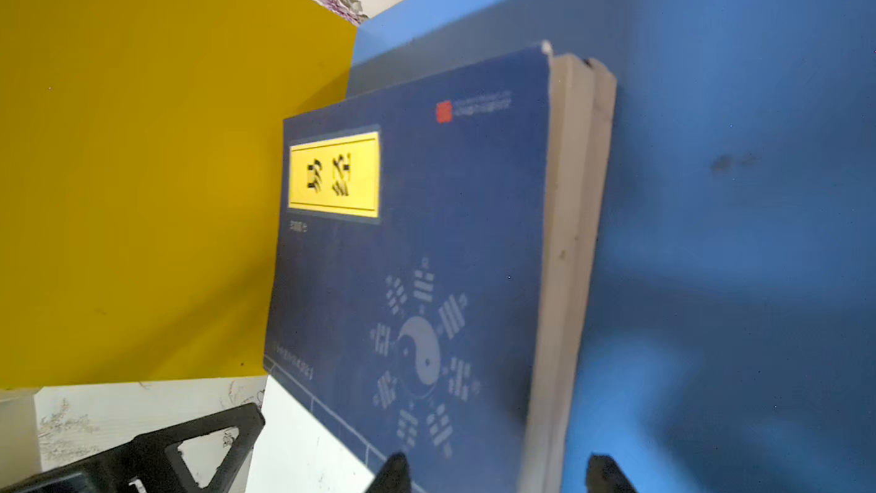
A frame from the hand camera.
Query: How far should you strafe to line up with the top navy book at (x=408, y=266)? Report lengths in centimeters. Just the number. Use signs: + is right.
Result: -2.7
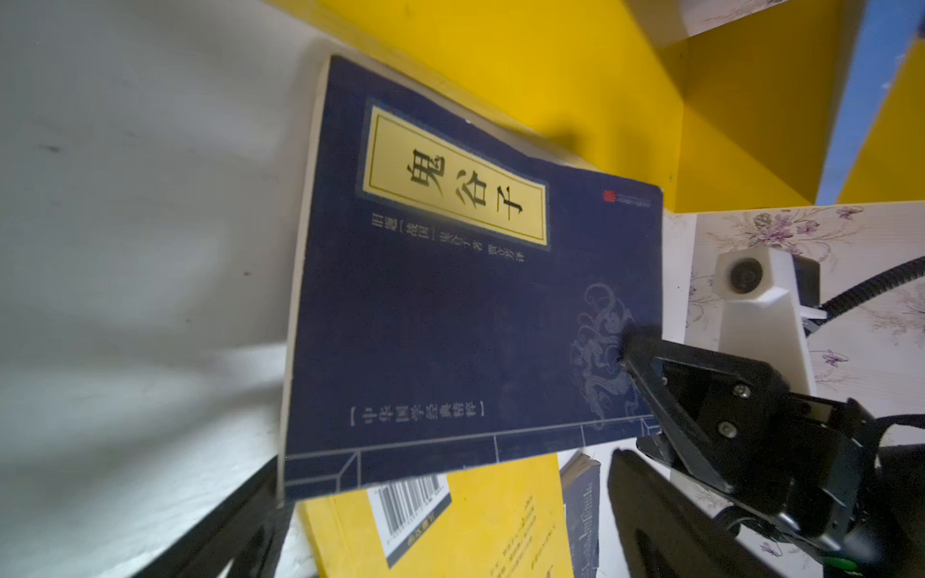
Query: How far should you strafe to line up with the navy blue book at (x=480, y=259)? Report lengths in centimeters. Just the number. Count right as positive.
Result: 1.2
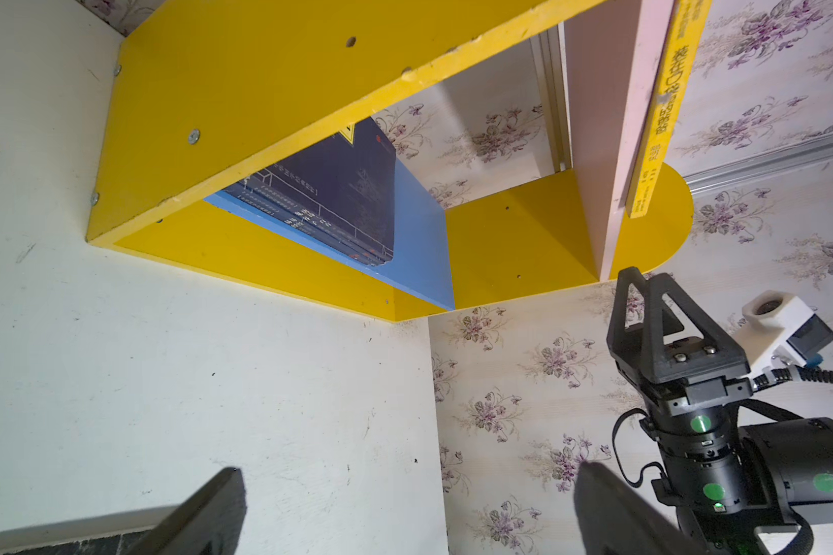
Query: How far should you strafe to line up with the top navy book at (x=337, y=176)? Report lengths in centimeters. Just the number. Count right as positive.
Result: -6.5
